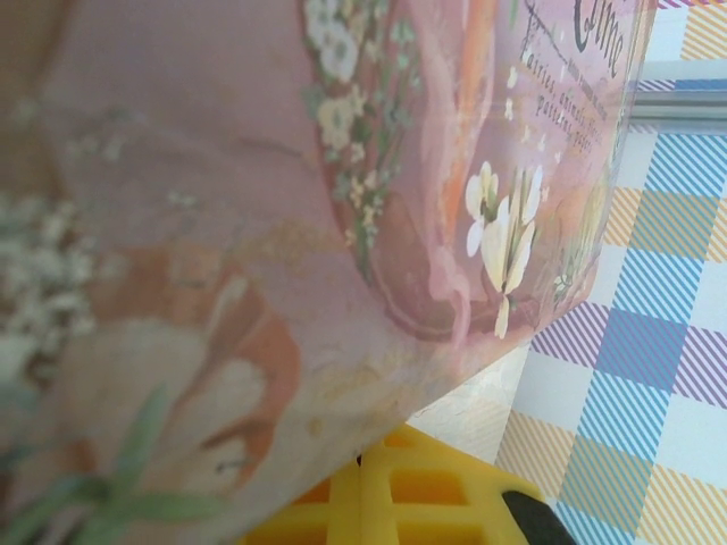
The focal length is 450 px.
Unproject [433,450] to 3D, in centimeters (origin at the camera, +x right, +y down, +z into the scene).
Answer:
(1.3, 2.9, 7.4)

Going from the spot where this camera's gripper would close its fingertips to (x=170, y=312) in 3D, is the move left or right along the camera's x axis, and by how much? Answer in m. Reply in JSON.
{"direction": "left", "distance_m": 0.017}

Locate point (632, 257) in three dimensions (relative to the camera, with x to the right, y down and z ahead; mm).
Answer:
(377, -23, 605)

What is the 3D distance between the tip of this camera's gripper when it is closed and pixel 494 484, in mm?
35

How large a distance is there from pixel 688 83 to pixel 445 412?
1.878 feet

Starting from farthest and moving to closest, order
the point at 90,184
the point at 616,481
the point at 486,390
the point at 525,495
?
the point at 616,481 > the point at 486,390 > the point at 525,495 > the point at 90,184

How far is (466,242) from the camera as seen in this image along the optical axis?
0.260 ft

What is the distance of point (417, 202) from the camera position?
65 millimetres

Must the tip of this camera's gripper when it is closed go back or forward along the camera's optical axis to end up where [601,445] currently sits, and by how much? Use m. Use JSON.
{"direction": "forward", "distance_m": 0.467}

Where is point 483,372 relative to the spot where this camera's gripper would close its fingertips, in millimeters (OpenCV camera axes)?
(115, 56, 316)

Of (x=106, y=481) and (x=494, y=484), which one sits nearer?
(x=106, y=481)

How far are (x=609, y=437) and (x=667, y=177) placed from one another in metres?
0.363

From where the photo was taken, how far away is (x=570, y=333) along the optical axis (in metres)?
0.613

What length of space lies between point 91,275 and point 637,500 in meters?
0.666

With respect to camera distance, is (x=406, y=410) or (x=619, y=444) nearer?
(x=406, y=410)

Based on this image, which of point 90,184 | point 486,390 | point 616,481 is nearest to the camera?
point 90,184

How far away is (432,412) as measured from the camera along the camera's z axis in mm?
317

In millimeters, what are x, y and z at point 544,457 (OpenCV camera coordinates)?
(248, 242, 585)

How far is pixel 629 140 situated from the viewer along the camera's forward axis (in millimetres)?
650

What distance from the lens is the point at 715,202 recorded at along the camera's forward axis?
579 millimetres

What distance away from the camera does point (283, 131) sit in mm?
45

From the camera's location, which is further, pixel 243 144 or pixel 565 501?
pixel 565 501

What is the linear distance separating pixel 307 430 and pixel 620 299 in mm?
651

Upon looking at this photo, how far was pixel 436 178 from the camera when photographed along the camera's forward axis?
68 millimetres

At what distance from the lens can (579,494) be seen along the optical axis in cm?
55.5

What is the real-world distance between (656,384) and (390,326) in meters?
0.624

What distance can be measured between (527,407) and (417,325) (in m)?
0.610
